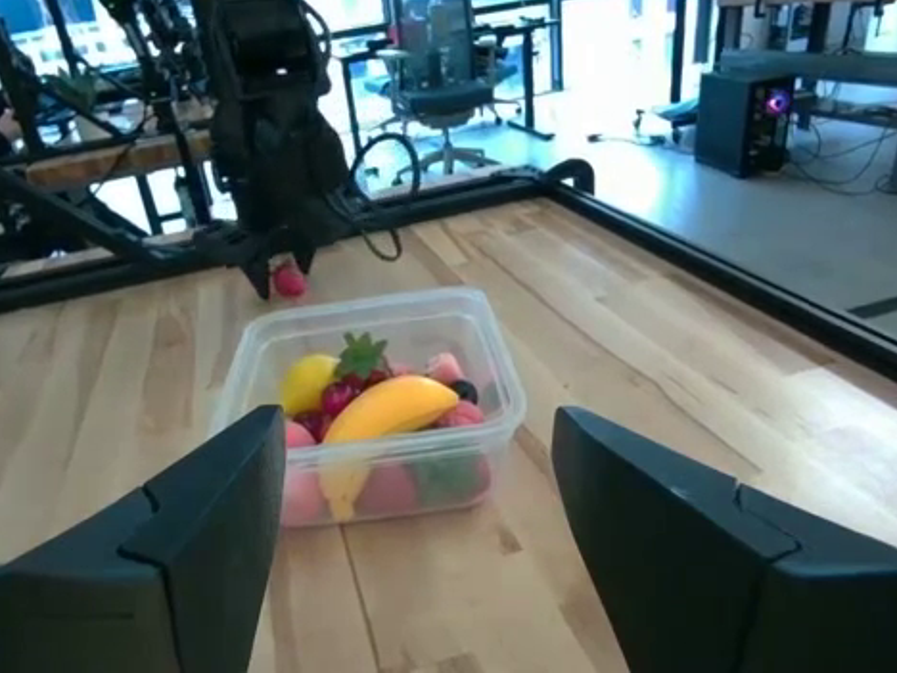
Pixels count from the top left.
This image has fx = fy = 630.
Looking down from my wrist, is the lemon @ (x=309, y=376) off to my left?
Yes.
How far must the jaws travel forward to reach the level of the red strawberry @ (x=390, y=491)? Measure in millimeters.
About 183 millimeters along the axis.
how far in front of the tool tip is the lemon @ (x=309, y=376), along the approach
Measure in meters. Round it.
Something like 0.29 meters.
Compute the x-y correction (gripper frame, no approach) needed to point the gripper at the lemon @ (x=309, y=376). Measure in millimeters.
Go 57 millimeters left and 122 millimeters down.
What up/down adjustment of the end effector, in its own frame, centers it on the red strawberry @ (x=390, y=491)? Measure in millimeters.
You'd move 141 millimeters down.
